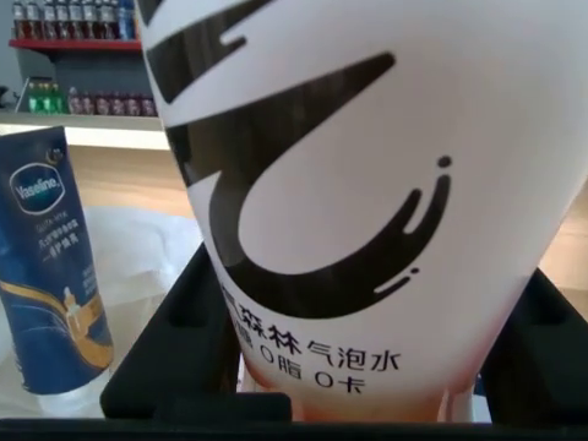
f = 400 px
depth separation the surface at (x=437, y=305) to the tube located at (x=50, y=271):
19.1 cm
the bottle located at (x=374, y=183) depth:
5.1 cm
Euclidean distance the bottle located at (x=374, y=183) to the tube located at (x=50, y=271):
25.7 cm
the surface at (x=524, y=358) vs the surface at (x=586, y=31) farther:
the surface at (x=524, y=358)
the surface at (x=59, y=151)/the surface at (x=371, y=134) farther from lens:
the surface at (x=59, y=151)
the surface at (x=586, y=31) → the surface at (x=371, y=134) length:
2.6 cm
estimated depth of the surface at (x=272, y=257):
6.2 cm
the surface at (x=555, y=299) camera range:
8.1 cm
